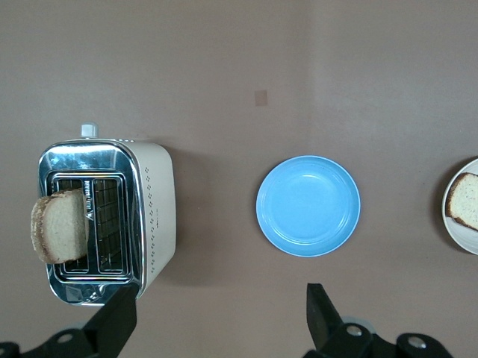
Starting at the gripper's fingertips, how far do you go along each camera axis (x right, y down, z forward) to get to the toaster? Answer in millimetres as x, y, z.
=> (-127, -10, 286)
